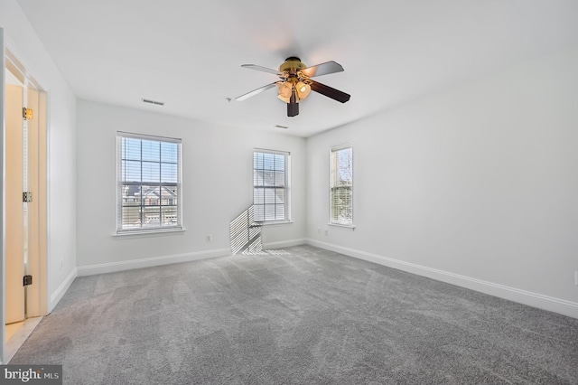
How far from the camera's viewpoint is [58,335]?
6.89 ft

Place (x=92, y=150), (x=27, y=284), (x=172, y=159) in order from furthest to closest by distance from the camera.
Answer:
1. (x=172, y=159)
2. (x=92, y=150)
3. (x=27, y=284)

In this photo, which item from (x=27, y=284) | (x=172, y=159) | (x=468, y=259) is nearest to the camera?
(x=27, y=284)

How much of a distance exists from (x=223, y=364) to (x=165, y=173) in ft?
11.3

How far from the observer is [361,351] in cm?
188

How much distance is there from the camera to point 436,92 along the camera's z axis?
344 centimetres

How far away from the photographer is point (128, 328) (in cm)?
221

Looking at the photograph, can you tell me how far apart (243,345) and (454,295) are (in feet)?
8.07

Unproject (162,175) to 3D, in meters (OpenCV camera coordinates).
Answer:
(-2.18, -0.29, 4.32)

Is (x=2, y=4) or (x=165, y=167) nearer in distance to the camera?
(x=2, y=4)

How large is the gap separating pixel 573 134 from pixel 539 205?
73cm

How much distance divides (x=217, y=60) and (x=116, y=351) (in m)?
2.73

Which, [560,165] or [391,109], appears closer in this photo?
[560,165]

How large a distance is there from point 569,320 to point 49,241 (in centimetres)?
505

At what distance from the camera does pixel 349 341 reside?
6.59 feet

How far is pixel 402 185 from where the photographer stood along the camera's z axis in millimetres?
3926

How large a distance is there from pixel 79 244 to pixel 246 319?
293cm

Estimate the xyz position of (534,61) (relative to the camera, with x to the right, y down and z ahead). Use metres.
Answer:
(2.55, -1.36, 2.62)

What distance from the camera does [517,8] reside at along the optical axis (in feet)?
6.26

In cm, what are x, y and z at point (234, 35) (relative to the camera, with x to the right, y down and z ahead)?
(-48, -138, 221)

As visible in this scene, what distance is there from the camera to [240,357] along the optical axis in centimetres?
181

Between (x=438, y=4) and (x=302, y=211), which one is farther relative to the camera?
(x=302, y=211)

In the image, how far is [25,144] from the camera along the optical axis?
2.40 meters
